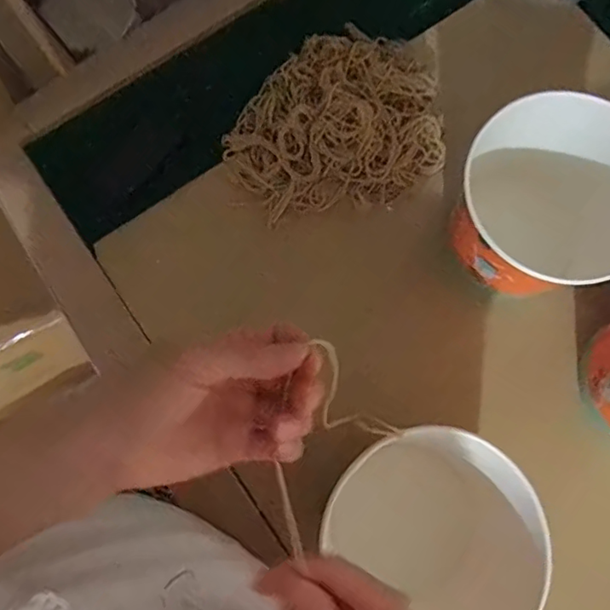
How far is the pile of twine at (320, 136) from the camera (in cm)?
56.7
